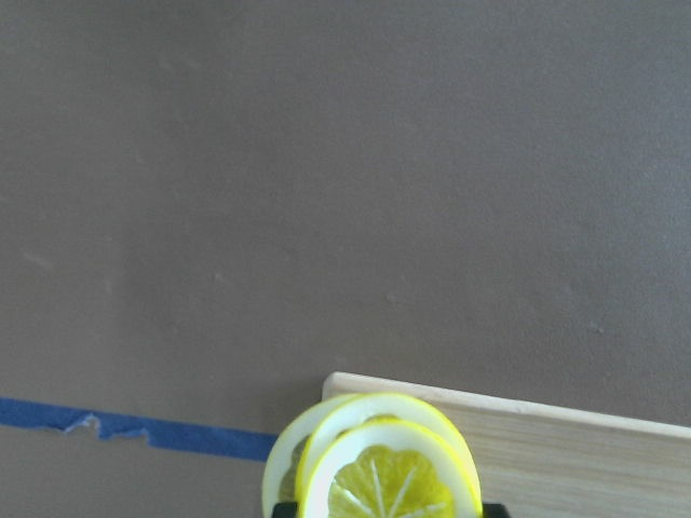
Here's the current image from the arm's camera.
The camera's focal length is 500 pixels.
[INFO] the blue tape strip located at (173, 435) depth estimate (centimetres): 18.6
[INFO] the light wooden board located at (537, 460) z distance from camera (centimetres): 17.2
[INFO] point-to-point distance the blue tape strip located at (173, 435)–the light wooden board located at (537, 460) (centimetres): 13.1
